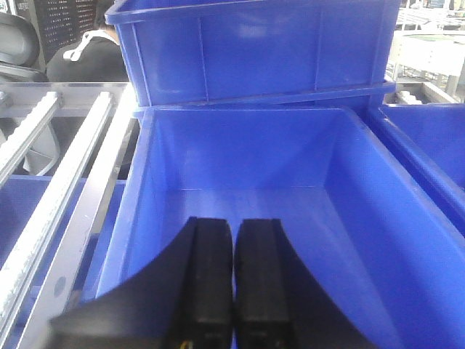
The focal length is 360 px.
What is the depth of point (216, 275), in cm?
9.1
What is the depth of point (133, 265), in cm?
35.0
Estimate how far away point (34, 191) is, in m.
1.001
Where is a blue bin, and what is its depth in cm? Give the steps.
Pixel: (212, 51)
Edges: (123, 53), (388, 53)
Apparent size = 388 - 123 = 265 px
Real size ~ 43.0 cm
Distance = focal length * real size / apparent size = 360 * 43.0 / 265 = 58.4 cm
